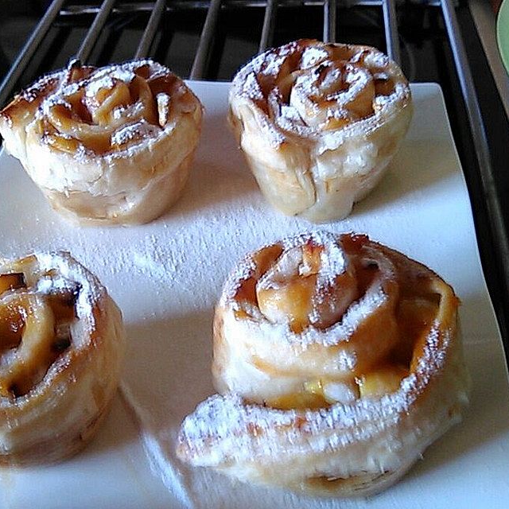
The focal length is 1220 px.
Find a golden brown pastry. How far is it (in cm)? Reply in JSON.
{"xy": [329, 368], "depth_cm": 35.1}
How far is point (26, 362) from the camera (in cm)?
35.7
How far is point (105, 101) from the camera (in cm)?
42.9
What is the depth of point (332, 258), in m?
0.371
